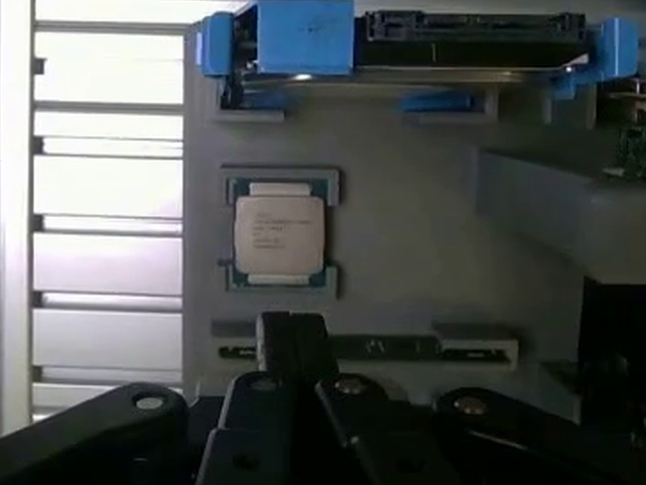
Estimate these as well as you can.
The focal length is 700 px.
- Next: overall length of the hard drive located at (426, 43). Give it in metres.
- 0.063 metres.
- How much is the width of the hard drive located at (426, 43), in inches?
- 0.6 inches.
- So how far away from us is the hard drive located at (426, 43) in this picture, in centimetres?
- 19.2 centimetres.
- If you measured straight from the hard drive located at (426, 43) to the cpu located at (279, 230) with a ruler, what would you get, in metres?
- 0.160 metres.
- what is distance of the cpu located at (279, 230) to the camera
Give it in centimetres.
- 33.3 centimetres.
